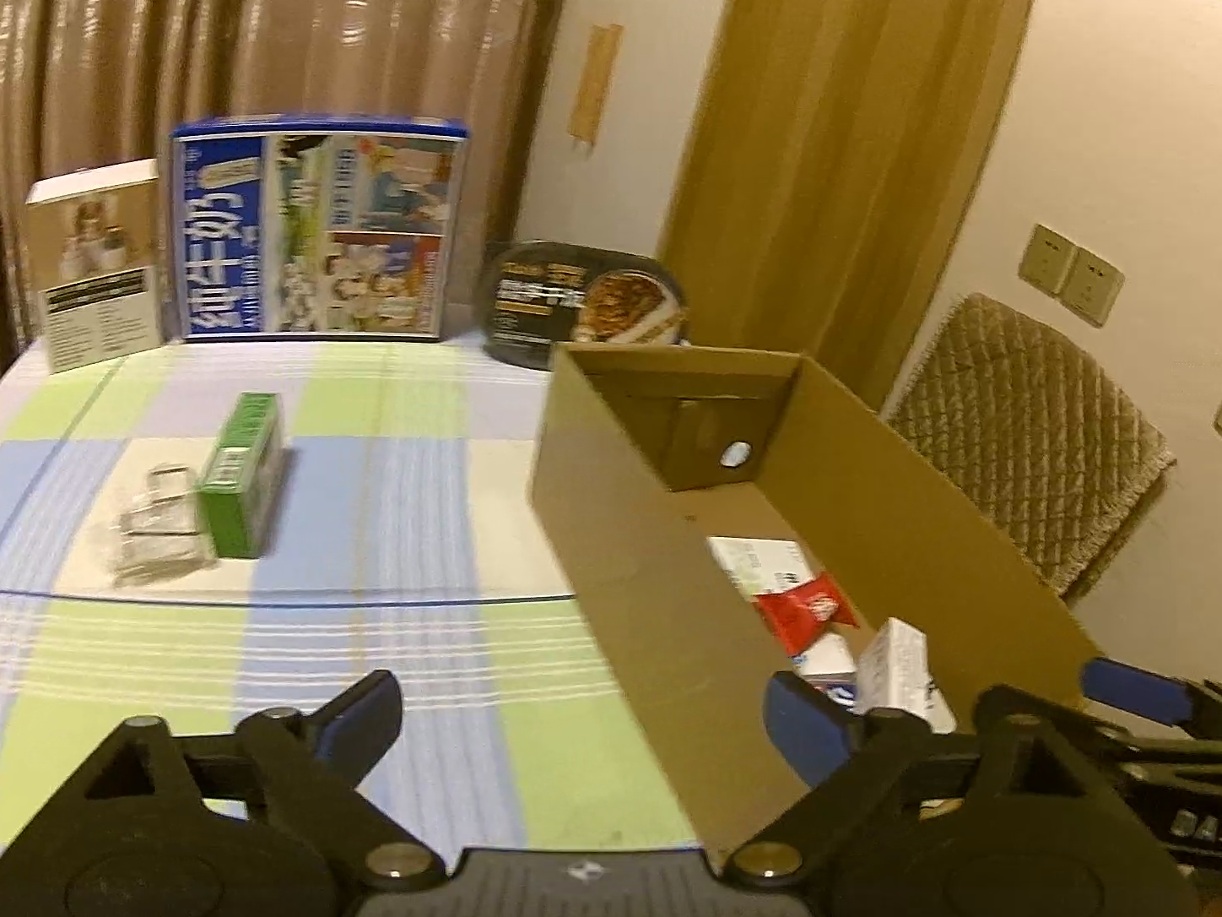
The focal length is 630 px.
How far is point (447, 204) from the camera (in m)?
0.514
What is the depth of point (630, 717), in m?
0.335
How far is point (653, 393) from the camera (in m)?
0.422
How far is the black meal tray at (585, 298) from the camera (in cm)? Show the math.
Real size ~ 19.4 cm
Edge pixels: (486, 297), (683, 322)
Size in the image = sqrt((683 - 486)**2 + (322 - 297)**2) = 199 px
Distance from the camera = focal length * real size / size in the image = 630 * 19.4 / 199 = 61.4 cm
